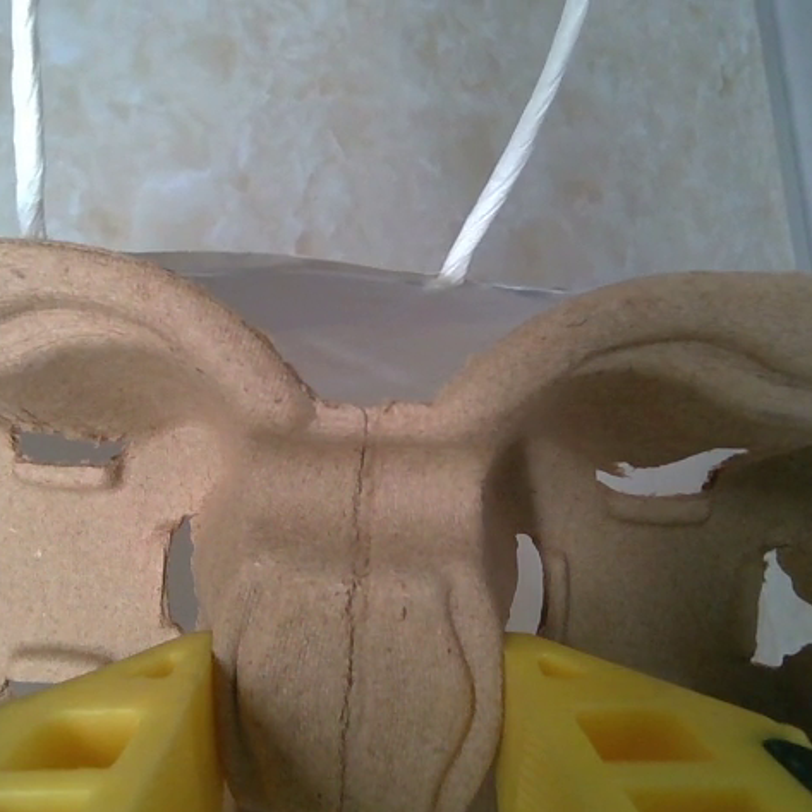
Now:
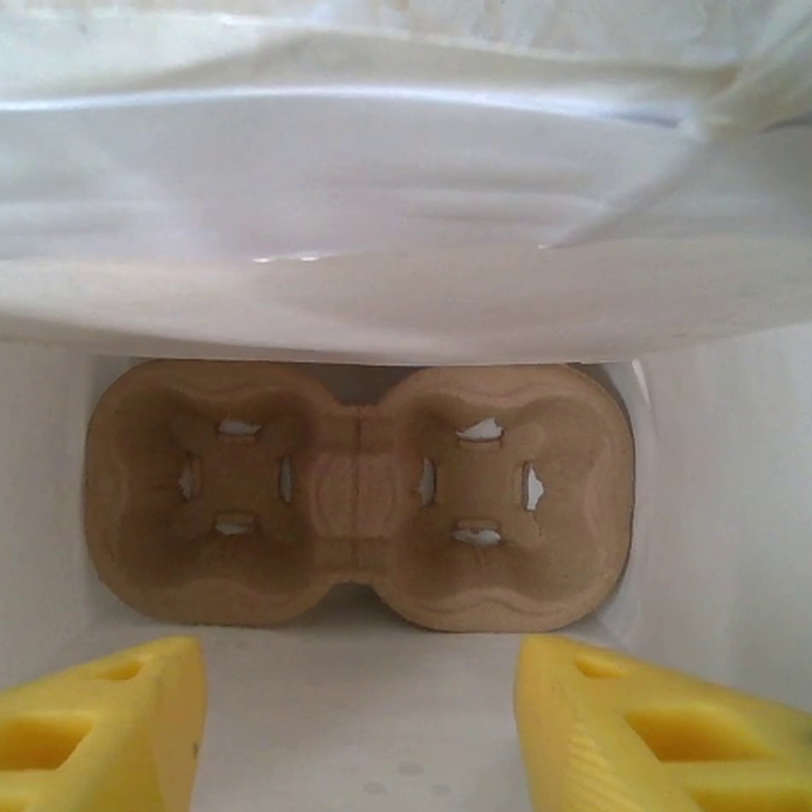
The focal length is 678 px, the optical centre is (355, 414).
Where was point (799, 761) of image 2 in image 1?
on the gripper
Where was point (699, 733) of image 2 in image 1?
on the gripper
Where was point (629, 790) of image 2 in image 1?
on the gripper
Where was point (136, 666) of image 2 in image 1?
on the gripper
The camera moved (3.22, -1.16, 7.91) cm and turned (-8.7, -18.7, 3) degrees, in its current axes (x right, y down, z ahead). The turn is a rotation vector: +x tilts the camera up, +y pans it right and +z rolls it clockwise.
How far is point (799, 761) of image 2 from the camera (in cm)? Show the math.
Same point in image 1: it moves with the camera, so can't triangulate
Estimated depth ~ 6.0 cm
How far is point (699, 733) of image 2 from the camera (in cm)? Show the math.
Same point in image 1: it moves with the camera, so can't triangulate
Estimated depth ~ 7.1 cm
